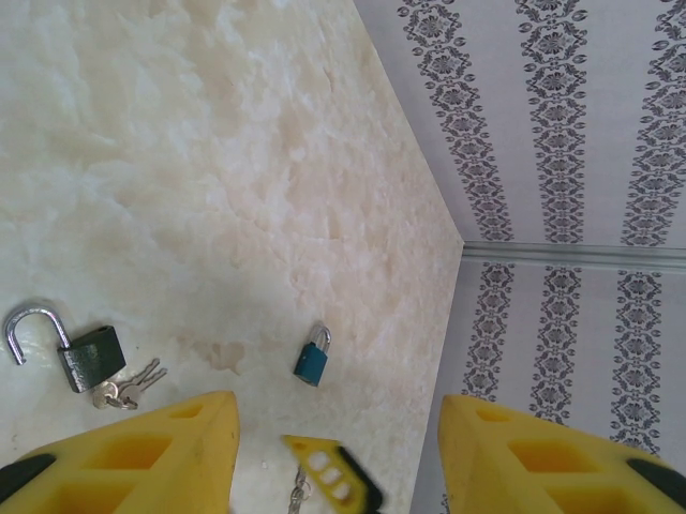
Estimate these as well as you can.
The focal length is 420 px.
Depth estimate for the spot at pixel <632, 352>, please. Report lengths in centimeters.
77.6
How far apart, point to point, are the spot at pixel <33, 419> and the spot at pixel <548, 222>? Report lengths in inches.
34.0
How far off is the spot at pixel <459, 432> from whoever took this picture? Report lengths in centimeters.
8.2
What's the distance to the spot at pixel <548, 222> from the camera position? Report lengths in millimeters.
839
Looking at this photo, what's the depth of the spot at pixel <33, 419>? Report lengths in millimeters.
232
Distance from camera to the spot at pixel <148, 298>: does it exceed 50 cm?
no
